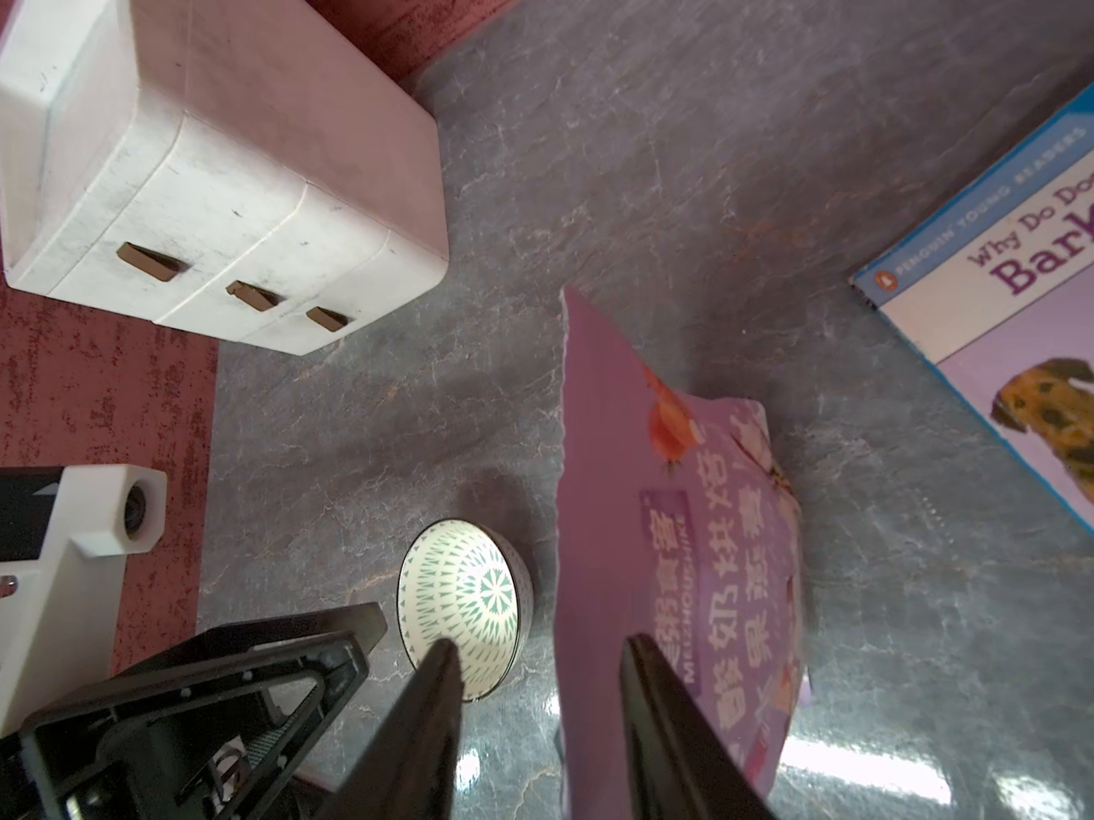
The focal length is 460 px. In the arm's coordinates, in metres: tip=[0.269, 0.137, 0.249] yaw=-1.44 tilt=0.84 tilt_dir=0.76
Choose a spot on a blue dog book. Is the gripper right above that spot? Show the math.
Blue dog book: at (1060, 283)
Spot straight below the gripper: (558, 653)
Error right in the picture ≈ 0.153 m
Error up in the picture ≈ 0.129 m
Picture right, in the arm's axes = (cos(yaw), sin(yaw)) = (cos(-1.44), sin(-1.44)) = (0.130, -0.991)
Picture up, in the arm's axes = (-sin(yaw), cos(yaw)) = (0.991, 0.130)
Move = error right × picture right + error up × picture up = 0.153 × (0.130, -0.991) + 0.129 × (0.991, 0.130) = (0.148, -0.135) m
Goal = tip + move = (0.269, 0.137) + (0.148, -0.135) = (0.417, 0.002) m
Distance to move = √(0.148² + (-0.135)²) = 0.200 m
Lined up (within 0.02 m)? 0.200 ≥ 0.02, so no
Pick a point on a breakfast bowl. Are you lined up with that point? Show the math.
Breakfast bowl: at (462, 603)
Spot straight below the gripper: (558, 653)
Error right in the picture ≈ -0.217 m
Error up in the picture ≈ -0.052 m (as if seen from straight overhead; perspective puts the point's pixel above the landing spot)
Picture right, in the arm's axes = (cos(yaw), sin(yaw)) = (cos(-1.44), sin(-1.44)) = (0.130, -0.991)
Picture up, in the arm's axes = (-sin(yaw), cos(yaw)) = (0.991, 0.130)
Move = error right × picture right + error up × picture up = -0.217 × (0.130, -0.991) + (-0.052) × (0.991, 0.130) = (-0.080, 0.208) m
Goal = tip + move = (0.269, 0.137) + (-0.080, 0.208) = (0.189, 0.345) m
Distance to move = √((-0.080)² + 0.208²) = 0.223 m
Lined up (within 0.02 m)? 0.223 ≥ 0.02, so no
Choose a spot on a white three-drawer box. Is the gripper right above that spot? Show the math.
White three-drawer box: at (208, 178)
Spot straight below the gripper: (558, 653)
Error right in the picture ≈ -0.274 m
Error up in the picture ≈ 0.219 m
Picture right, in the arm's axes = (cos(yaw), sin(yaw)) = (cos(-1.44), sin(-1.44)) = (0.130, -0.991)
Picture up, in the arm's axes = (-sin(yaw), cos(yaw)) = (0.991, 0.130)
Move = error right × picture right + error up × picture up = -0.274 × (0.130, -0.991) + 0.219 × (0.991, 0.130) = (0.181, 0.300) m
Goal = tip + move = (0.269, 0.137) + (0.181, 0.300) = (0.450, 0.437) m
Distance to move = √(0.181² + 0.300²) = 0.350 m
Lined up (within 0.02 m)? 0.350 ≥ 0.02, so no
